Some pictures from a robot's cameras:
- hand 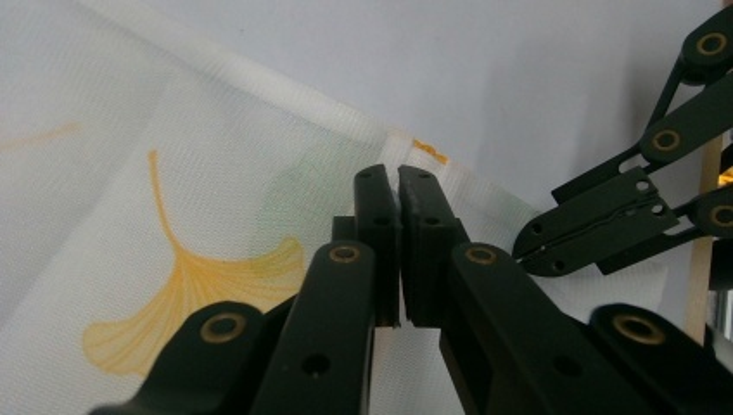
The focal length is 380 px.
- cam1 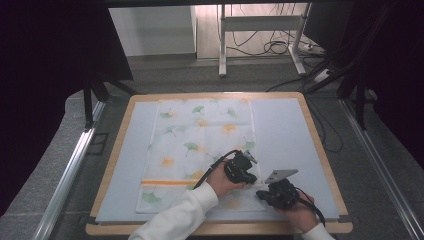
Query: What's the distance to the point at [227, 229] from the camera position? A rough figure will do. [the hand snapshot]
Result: That's 107 millimeters.
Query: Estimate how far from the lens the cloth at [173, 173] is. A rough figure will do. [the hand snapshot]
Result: 109 millimeters, roughly.
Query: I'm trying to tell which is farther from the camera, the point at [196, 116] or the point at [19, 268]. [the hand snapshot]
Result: The point at [196, 116] sits farther back.
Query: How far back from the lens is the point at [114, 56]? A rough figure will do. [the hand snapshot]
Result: 116 millimeters.
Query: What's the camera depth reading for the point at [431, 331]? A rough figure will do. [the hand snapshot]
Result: Roughly 112 millimeters.
